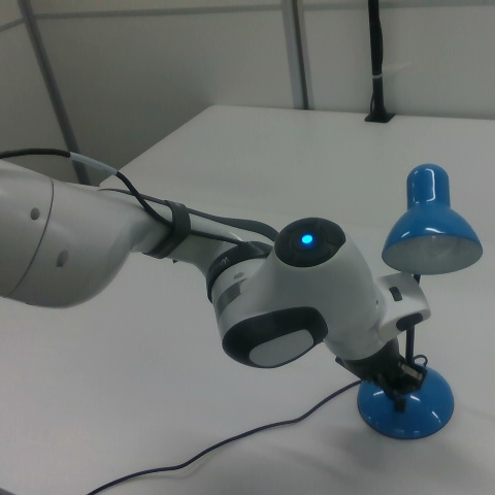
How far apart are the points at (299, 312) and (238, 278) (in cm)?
8.0
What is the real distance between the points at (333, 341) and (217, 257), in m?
0.162
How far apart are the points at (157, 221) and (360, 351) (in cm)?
26.9
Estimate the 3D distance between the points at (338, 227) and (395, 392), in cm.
32.1
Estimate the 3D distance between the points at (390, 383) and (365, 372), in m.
0.074
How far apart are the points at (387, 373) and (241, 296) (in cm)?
25.2
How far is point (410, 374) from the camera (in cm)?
78.5
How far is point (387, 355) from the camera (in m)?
0.749
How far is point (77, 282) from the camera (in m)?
0.523
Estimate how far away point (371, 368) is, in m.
0.752
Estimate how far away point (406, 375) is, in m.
0.789
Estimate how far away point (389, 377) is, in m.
0.807
